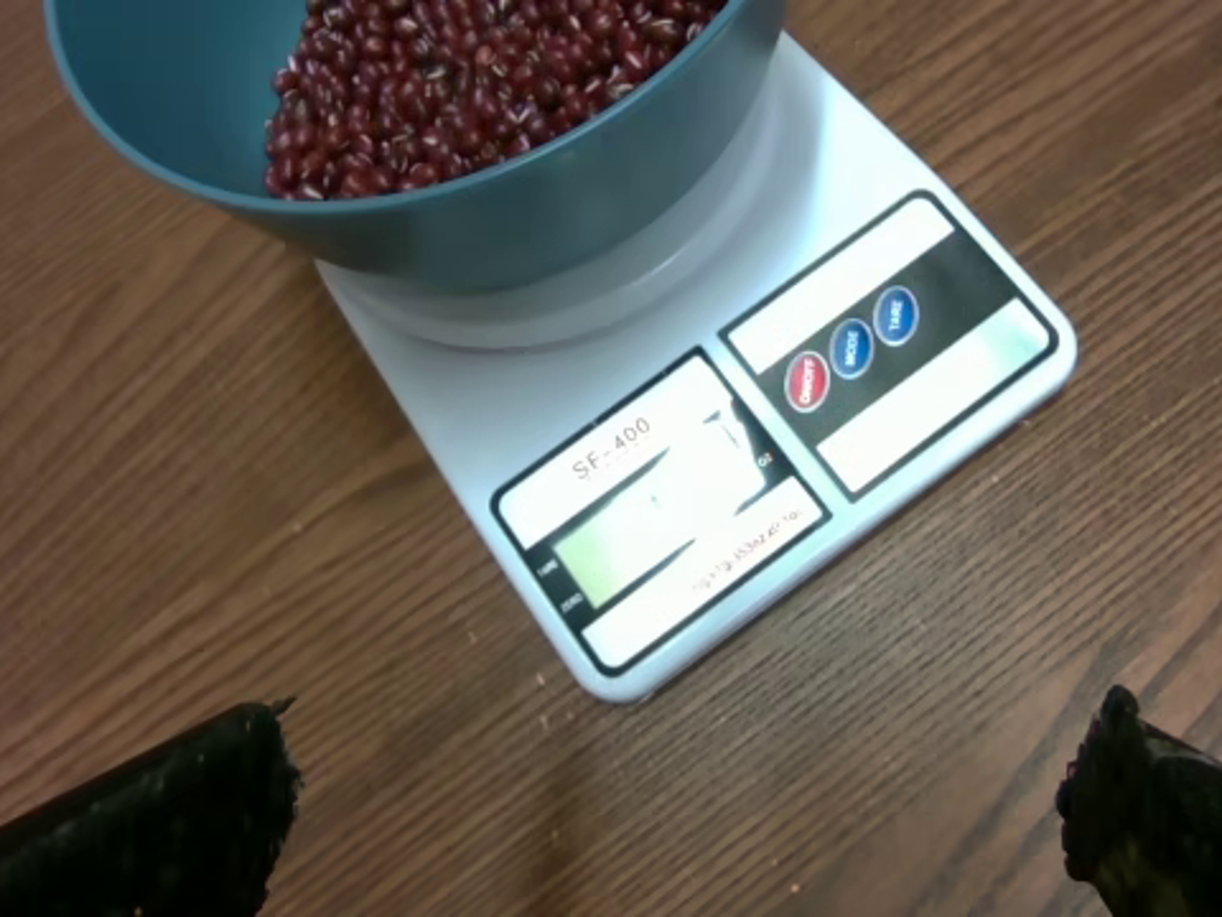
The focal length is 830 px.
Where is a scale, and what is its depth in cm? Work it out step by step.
Pixel: (683, 429)
Edges: (457, 498), (933, 175)
Apparent size = √((933 - 457)² + (498 - 175)²) = 575 px
True size ≈ 15.1 cm
Depth = focal length · true size / apparent size = 830 · 15.1 / 575 = 21.8 cm
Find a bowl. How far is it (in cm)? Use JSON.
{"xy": [169, 62], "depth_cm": 19.9}
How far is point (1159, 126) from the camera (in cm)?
23.7
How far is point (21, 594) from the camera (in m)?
0.247
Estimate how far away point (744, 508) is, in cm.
20.4
